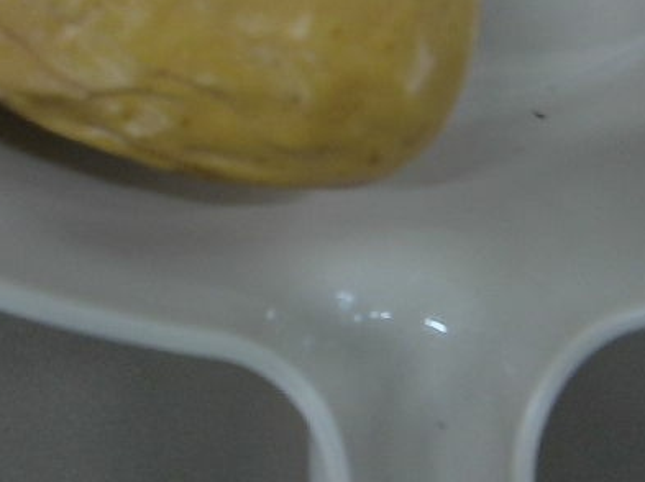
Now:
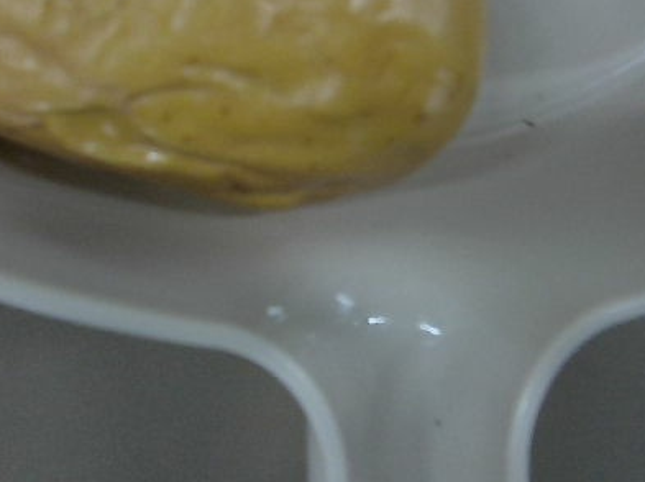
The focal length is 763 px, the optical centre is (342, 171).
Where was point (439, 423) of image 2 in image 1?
moved
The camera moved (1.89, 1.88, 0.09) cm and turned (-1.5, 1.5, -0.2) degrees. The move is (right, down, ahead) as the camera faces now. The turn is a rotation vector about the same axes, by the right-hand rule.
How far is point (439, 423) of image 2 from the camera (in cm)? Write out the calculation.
Same point in image 1: it moved, so can't triangulate
Estimated depth ≈ 10.7 cm
